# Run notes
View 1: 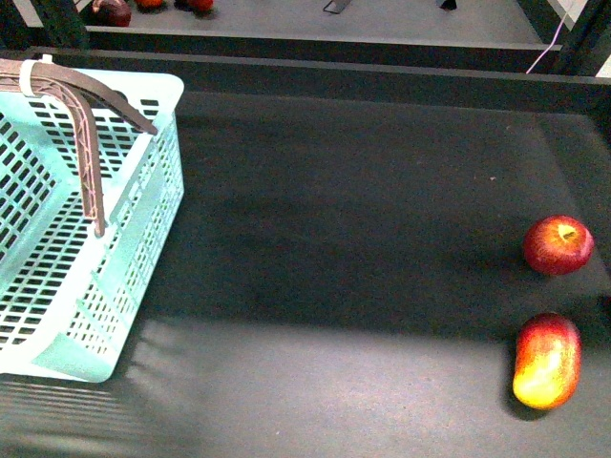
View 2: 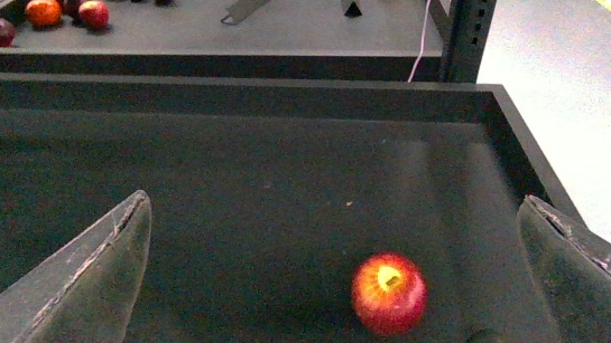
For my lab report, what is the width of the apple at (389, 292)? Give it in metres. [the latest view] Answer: Approximately 0.076m.
